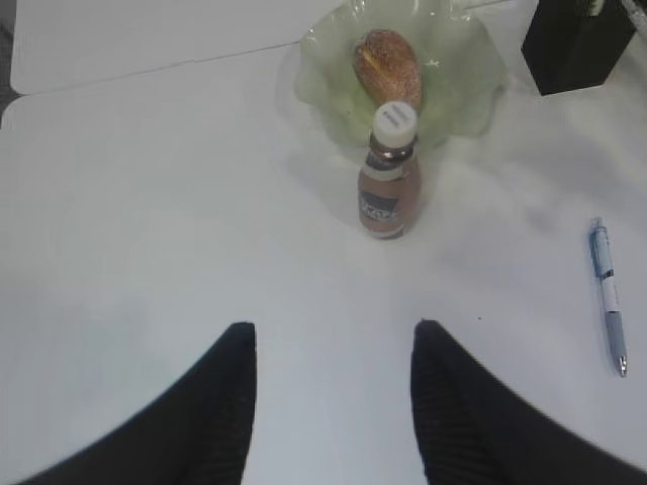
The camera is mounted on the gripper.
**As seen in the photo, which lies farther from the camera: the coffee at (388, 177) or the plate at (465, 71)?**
The plate

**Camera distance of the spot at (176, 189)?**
21.5 in

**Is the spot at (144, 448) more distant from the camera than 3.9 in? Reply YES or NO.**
NO

